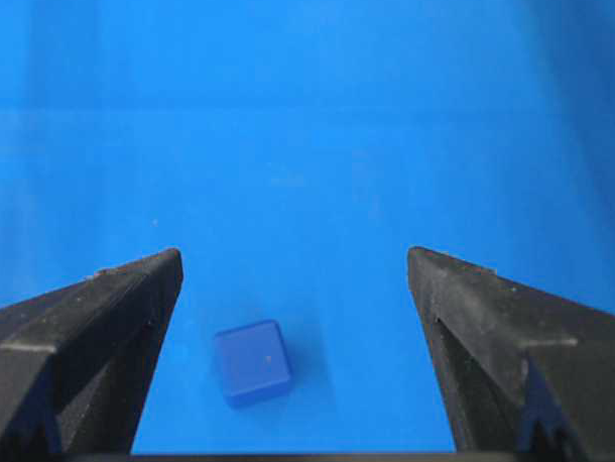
**How far away from the viewer does the block sit (mm)?**
376 millimetres

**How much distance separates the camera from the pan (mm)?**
pan not visible

**Please give distance of the point at (471, 199) from the point at (58, 358). (Unit: mm)**
427 millimetres

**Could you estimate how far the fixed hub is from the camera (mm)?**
not visible

**Could you estimate how far the point at (413, 405) is from the camera (mm)?**
417 millimetres

